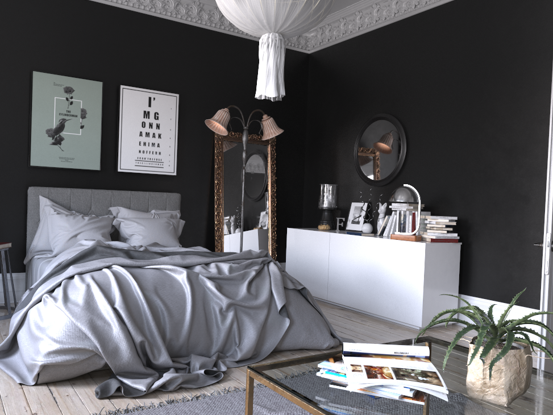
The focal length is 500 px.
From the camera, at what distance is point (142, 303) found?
352cm

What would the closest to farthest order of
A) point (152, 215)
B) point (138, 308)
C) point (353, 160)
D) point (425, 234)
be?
point (138, 308), point (425, 234), point (152, 215), point (353, 160)

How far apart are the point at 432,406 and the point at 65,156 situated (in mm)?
5242

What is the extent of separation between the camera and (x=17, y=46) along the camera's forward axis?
5.56m

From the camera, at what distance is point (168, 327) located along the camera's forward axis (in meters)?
3.57

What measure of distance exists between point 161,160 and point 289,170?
80.0 inches

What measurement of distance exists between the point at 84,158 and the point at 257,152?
2394 mm

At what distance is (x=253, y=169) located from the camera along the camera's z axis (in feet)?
23.6

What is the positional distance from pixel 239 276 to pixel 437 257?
7.10 feet

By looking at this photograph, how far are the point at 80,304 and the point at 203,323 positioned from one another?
0.89 meters

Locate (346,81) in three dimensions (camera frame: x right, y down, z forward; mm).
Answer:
(976, -1744, 7014)

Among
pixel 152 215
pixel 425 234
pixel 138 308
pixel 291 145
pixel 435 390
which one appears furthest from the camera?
pixel 291 145

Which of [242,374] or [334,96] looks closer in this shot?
[242,374]

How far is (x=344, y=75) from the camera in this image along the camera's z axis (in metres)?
7.06

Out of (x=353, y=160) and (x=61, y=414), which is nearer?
(x=61, y=414)

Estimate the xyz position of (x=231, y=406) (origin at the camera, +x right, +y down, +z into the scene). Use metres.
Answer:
(-0.27, 1.18, 2.97)

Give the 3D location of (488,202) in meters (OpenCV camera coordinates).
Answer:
(2.16, -0.05, 5.15)

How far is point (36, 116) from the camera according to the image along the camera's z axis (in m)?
5.63

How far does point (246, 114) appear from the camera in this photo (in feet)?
23.5

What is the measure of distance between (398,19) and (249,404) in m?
5.47

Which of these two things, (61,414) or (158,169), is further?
(158,169)

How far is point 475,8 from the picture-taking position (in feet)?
17.5

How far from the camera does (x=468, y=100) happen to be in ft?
17.7
